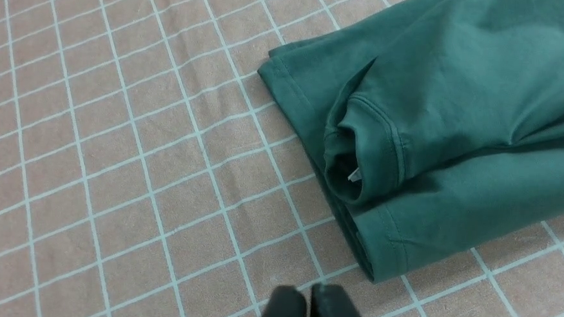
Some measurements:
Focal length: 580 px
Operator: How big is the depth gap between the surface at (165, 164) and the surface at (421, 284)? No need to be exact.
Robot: Approx. 96 mm
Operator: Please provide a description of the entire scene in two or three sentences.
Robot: A dark green piece of fabric, which appears to be a garment, lies loosely folded on a beige surface marked with a grid of pale lines. The fabric occupies the right side of the view, while much of the left side is bare. The dark tips of a gripper are visible at the bottom edge.
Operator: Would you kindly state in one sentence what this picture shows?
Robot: The picture shows a crumpled, dark green cloth item resting on a beige, grid-patterned surface, with the dark tips of a gripper at the bottom edge.
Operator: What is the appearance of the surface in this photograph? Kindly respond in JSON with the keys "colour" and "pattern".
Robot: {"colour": "beige", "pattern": "grid of pale lines"}
